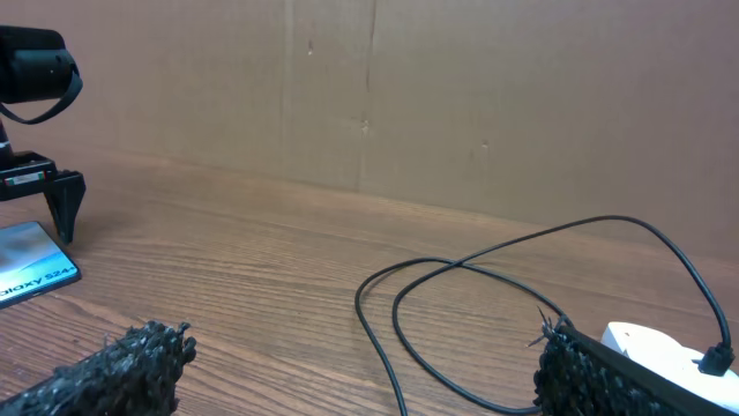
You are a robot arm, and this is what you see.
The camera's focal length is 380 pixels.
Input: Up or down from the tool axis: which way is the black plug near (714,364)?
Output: down
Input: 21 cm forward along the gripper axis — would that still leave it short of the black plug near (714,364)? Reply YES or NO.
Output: NO
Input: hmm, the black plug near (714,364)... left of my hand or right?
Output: right
